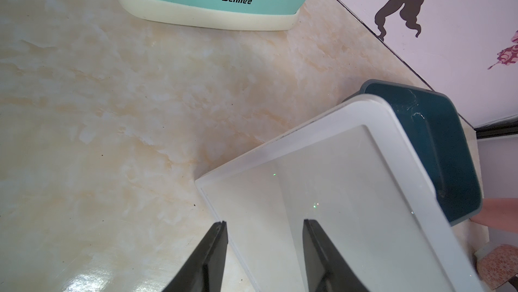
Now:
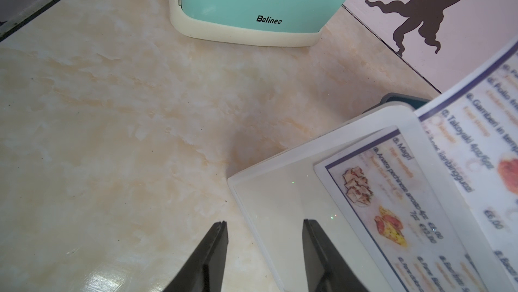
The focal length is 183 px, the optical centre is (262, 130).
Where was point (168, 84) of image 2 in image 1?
[120, 76]
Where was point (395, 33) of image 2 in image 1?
[377, 16]
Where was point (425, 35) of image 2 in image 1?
[406, 18]
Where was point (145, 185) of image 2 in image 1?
[94, 196]
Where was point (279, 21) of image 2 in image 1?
[249, 1]
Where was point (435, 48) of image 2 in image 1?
[416, 31]
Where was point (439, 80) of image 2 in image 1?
[419, 65]
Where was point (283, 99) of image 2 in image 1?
[258, 89]
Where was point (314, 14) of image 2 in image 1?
out of view
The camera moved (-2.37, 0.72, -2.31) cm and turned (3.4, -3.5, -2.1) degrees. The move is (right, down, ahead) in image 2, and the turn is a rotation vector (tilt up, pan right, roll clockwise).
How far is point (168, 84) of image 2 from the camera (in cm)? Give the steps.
Same point in image 1: (120, 76)
Lens distortion: small
With the camera's turn undone = (120, 76) rotated by (-3.4, 3.5, 2.1) degrees = (141, 85)
Disparity in x = 141 - 168 = -27 px
Pixels from centre = 141 - 262 = -121 px
Depth = (focal length × move right - pixels from centre × move ahead) / disparity = (183 × (-2.37) - (-121) × (-2.31)) / (-27) = (-433.71 - 279.51) / (-27) = -713.22 / (-27) = 26.4 cm
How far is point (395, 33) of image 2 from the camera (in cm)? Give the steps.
Same point in image 1: (377, 16)
Lens distortion: small, but non-square pixels can throw off triangulation
Estimated depth ≈ 52.2 cm
